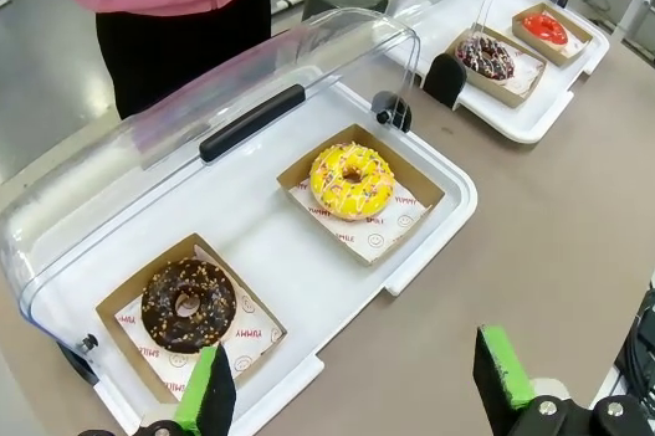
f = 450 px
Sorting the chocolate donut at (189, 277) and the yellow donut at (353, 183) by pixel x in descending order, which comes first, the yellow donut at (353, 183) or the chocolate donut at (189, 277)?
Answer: the yellow donut
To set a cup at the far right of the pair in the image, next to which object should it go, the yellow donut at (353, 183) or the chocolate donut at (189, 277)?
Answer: the yellow donut
